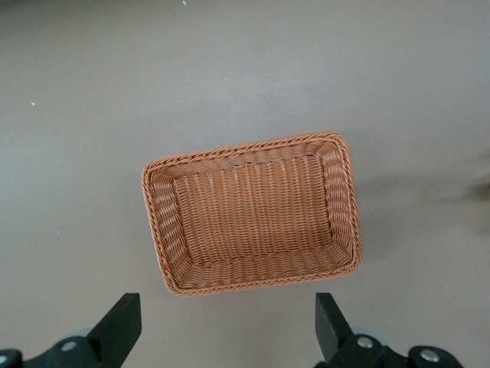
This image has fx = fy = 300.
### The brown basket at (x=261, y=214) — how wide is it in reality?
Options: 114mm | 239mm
239mm

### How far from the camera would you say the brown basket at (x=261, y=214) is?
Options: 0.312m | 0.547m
0.547m

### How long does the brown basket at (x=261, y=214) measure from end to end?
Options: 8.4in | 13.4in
13.4in

